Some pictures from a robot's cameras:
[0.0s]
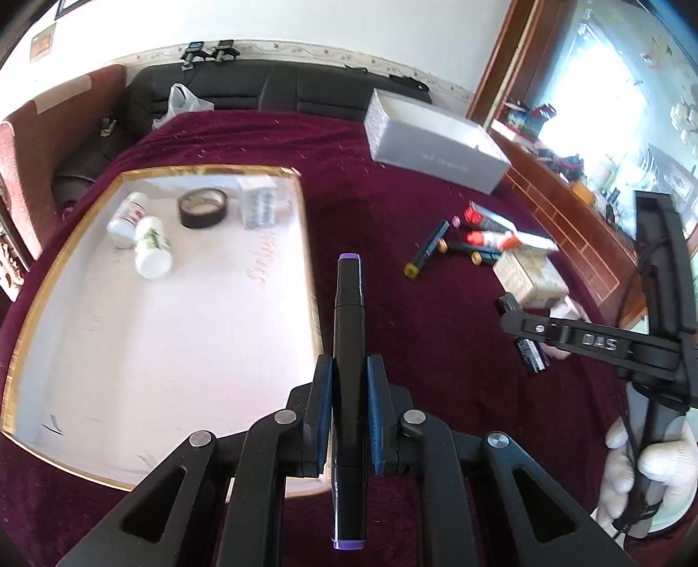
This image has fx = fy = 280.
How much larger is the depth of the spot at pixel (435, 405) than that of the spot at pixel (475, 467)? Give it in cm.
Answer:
13.4 centimeters
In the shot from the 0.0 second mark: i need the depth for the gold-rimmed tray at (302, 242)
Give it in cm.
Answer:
21.9 centimeters
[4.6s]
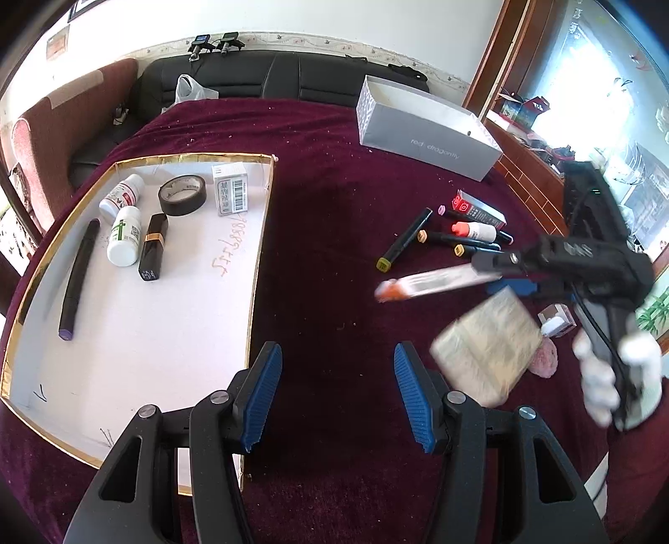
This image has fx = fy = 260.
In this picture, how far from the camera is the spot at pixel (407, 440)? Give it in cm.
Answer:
15.7 centimeters
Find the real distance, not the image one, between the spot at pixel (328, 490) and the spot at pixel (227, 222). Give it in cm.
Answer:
25.2 centimeters
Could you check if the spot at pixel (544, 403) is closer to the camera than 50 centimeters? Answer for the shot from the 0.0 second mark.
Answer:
Yes
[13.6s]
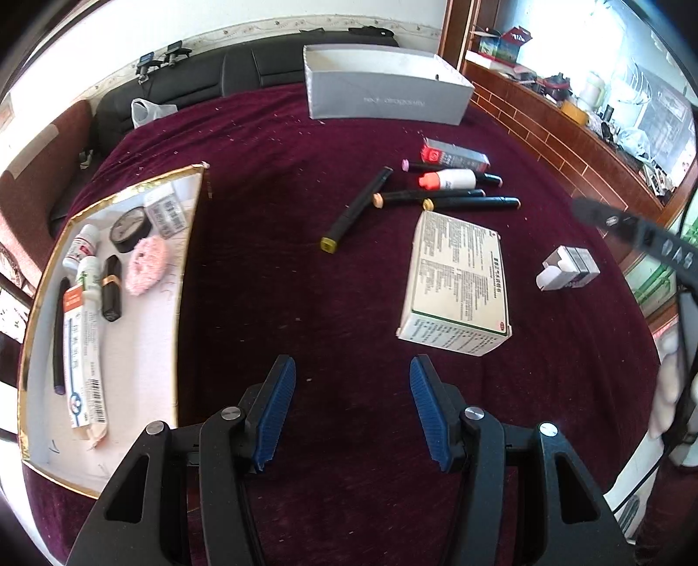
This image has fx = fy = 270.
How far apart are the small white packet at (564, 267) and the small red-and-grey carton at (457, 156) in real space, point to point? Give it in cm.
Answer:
20.3 centimeters
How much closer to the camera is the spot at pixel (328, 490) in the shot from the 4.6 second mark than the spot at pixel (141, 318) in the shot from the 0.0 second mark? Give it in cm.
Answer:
4.7 centimeters
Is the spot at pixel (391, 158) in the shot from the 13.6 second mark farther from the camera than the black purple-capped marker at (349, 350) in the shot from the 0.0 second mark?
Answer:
Yes
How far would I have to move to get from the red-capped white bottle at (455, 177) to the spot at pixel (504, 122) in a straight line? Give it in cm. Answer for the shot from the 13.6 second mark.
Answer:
100.6 centimeters
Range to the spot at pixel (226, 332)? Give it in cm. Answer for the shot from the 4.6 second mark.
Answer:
17.8 centimeters
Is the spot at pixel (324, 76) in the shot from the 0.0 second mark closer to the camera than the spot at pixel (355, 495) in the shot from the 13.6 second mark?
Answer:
No
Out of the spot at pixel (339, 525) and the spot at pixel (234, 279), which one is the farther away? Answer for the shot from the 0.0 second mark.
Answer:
The spot at pixel (234, 279)
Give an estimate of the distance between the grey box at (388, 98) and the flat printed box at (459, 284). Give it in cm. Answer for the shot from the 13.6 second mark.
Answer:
36.9 centimeters
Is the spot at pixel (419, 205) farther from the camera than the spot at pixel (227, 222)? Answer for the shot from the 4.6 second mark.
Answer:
Yes
